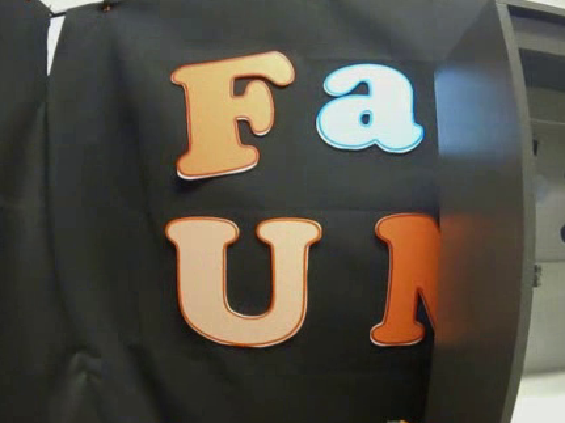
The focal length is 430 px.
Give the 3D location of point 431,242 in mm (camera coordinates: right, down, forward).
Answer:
(316, 72, 843)

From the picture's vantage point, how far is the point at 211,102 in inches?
36.41

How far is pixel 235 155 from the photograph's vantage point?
2.996ft

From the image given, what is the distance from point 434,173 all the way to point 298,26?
51.4cm

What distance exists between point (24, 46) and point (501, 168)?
1004 millimetres

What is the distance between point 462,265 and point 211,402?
69.0 centimetres

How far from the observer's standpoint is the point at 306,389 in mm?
867

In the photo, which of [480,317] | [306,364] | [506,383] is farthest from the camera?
[306,364]

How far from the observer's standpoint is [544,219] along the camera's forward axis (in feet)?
2.219

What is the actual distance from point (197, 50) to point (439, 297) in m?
0.830

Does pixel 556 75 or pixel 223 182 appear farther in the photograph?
pixel 223 182

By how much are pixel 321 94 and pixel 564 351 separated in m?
0.807

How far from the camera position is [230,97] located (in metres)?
0.922

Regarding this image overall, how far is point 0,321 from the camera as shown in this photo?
63.3 cm

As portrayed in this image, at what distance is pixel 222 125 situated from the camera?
91.9 centimetres

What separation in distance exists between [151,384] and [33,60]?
3.129 ft

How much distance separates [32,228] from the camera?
0.798 metres

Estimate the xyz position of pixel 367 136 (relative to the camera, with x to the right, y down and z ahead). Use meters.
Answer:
(0.186, -0.188, 0.895)

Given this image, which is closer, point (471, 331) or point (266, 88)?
point (471, 331)

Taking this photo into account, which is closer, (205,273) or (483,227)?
(483,227)

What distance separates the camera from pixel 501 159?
0.452 metres

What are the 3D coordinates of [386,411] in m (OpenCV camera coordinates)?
(0.239, 0.515, 0.833)

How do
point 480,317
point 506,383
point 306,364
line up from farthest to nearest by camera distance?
point 306,364, point 480,317, point 506,383
